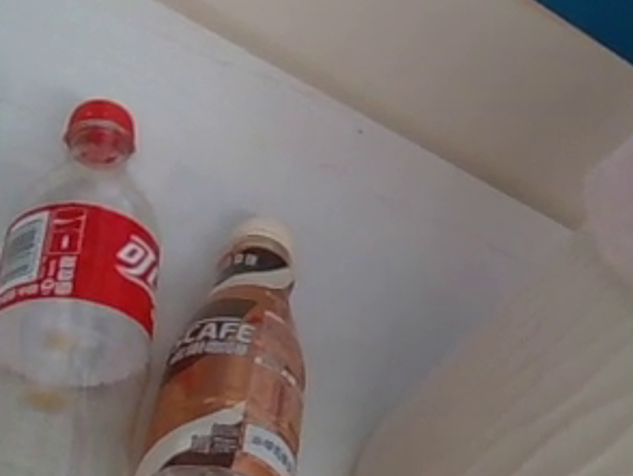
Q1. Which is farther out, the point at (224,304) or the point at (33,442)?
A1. The point at (224,304)

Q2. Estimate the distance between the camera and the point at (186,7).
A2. 536 millimetres

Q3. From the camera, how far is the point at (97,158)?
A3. 379 millimetres

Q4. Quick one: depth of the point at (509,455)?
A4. 272 millimetres

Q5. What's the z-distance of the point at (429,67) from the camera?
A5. 549 millimetres

